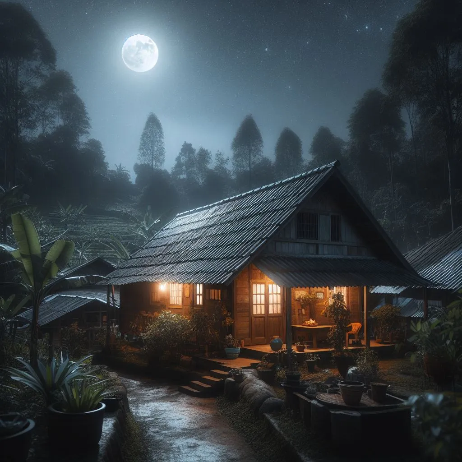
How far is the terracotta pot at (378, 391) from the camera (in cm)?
754.7
